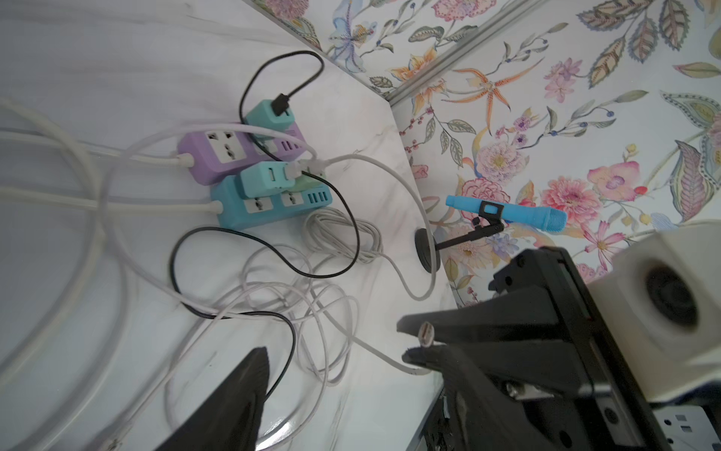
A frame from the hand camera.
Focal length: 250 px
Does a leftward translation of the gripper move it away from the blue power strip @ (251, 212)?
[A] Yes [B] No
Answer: B
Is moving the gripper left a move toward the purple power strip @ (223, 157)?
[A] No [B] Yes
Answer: B
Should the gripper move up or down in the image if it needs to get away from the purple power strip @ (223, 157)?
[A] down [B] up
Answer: A
